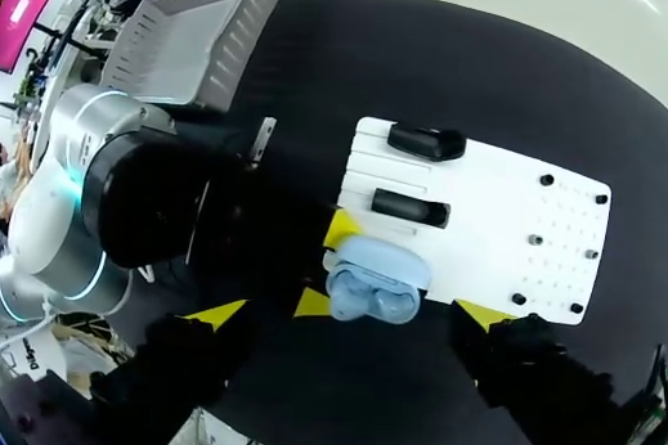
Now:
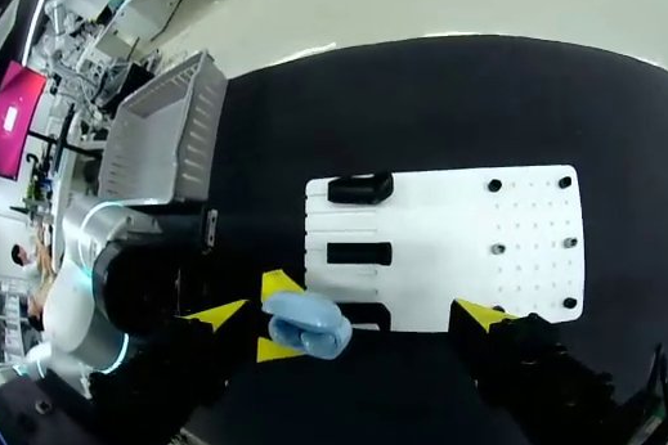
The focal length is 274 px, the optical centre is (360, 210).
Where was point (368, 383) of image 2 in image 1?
[374, 347]
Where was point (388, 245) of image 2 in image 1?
[445, 206]
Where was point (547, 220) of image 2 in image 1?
[579, 228]
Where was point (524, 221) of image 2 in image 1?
[561, 222]
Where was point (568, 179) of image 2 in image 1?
[604, 197]
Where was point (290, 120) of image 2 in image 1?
[350, 49]
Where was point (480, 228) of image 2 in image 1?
[525, 216]
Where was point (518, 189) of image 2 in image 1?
[563, 191]
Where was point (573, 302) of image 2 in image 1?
[579, 308]
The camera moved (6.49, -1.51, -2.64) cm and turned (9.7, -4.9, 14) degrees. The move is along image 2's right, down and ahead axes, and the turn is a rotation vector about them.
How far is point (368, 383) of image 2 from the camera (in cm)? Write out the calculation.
Match in image 1: (374, 347)
Lens distortion: too large to triangulate
Estimated depth: about 25.2 cm
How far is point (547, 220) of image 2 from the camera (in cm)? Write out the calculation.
Match in image 1: (579, 228)
Lens distortion: too large to triangulate
Estimated depth: about 22.2 cm
